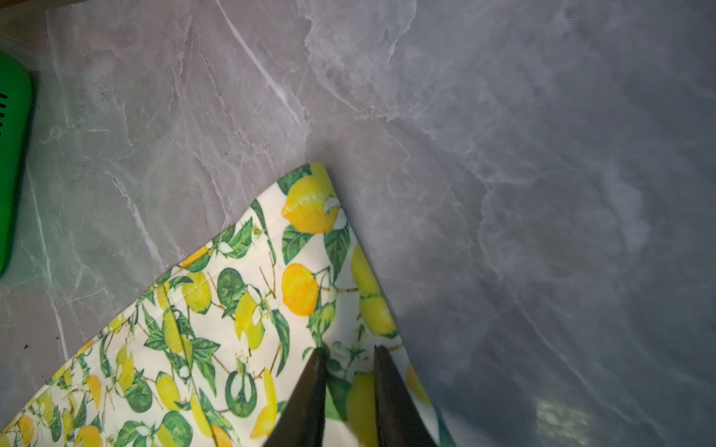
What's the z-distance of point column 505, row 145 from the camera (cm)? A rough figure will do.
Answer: Approximately 9 centimetres
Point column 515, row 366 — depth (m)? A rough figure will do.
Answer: Approximately 0.08 metres
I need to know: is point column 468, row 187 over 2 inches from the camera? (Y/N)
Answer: Y
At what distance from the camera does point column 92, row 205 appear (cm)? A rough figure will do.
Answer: Approximately 18 centimetres
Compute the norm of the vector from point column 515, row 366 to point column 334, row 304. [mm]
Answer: Approximately 66 millimetres
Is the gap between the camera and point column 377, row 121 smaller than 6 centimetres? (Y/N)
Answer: N
